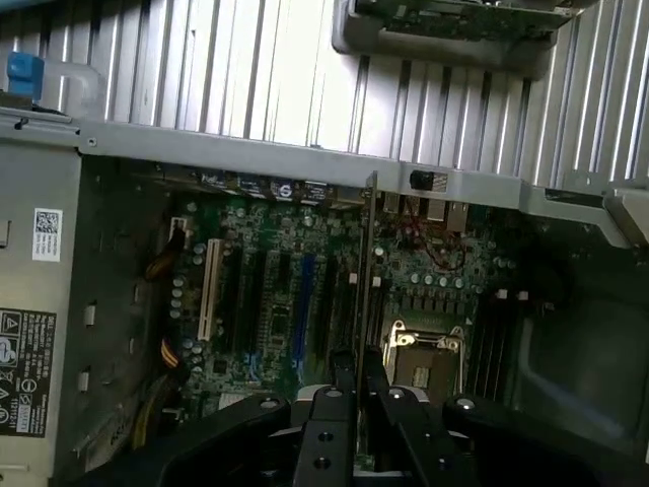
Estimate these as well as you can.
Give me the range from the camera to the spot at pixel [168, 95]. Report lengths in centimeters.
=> Somewhere near 34.9 cm.
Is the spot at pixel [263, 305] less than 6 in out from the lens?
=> no
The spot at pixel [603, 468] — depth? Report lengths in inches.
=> Approximately 3.0 in.
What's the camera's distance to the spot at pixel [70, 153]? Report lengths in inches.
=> 7.5 in, roughly.
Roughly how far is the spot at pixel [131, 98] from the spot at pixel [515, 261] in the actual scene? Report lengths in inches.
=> Around 14.7 in, point to point.
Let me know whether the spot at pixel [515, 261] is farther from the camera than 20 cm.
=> yes
